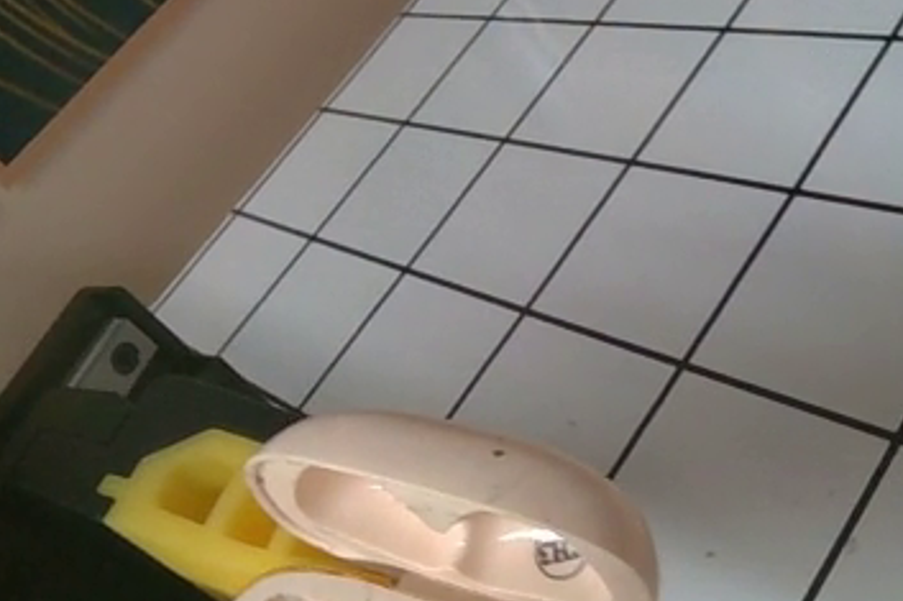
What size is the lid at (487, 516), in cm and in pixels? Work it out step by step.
Actual size ≈ 5.0 cm
Edge pixels: (258, 452), (655, 563)
Apparent size = √((655 − 258)² + (563 − 452)²) = 412 px
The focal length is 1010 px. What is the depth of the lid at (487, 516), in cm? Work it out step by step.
Distance from the camera = focal length × actual size ÷ apparent size = 1010 × 5.0 ÷ 412 = 12.3 cm
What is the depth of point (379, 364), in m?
0.536
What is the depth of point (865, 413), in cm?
37.8
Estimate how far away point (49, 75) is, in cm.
68.6
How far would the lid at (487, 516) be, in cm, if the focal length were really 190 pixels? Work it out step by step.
Distance from the camera = focal length × actual size ÷ apparent size = 190 × 5.0 ÷ 412 = 2.3 cm
